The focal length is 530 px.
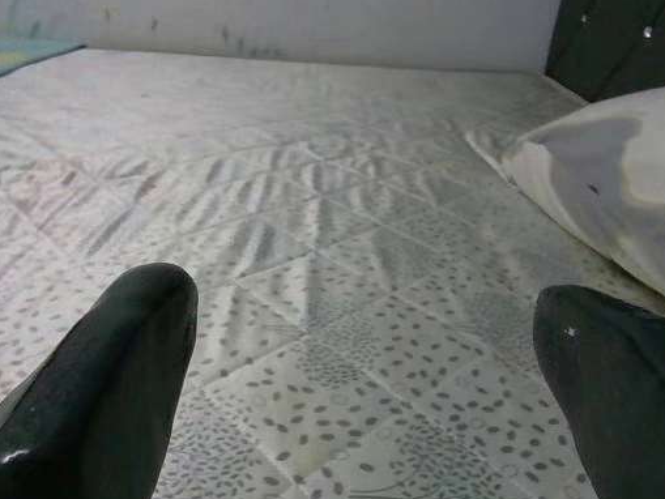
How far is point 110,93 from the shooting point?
1025 millimetres

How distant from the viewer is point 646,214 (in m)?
0.459

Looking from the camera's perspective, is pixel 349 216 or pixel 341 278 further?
pixel 349 216

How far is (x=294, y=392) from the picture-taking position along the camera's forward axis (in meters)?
0.366

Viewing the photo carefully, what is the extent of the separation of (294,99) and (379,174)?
0.397 metres

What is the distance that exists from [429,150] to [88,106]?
1.970 feet

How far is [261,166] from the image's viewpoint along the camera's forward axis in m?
0.739

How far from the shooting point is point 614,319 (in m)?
0.081

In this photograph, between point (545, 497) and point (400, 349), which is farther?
point (400, 349)

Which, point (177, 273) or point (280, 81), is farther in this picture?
point (280, 81)

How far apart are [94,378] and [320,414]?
30.0cm

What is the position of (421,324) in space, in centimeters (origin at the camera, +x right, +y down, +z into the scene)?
(7.5, 6.3, 44.6)

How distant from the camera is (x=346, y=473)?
0.310 m

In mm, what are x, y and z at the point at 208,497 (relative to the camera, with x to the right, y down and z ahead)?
(-69, 137, 291)

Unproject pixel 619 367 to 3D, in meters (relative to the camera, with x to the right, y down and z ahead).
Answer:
(0.041, 0.017, 0.075)

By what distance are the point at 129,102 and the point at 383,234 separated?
2.062 ft

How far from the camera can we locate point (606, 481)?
3.03 inches

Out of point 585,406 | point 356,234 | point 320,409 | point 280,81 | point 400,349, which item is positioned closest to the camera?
point 585,406

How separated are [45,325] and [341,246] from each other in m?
0.280

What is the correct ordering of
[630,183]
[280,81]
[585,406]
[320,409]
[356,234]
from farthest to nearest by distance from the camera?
[280,81] > [356,234] > [630,183] > [320,409] > [585,406]

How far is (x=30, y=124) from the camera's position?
848 mm

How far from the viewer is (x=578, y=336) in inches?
3.41

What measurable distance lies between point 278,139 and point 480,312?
1.615 feet
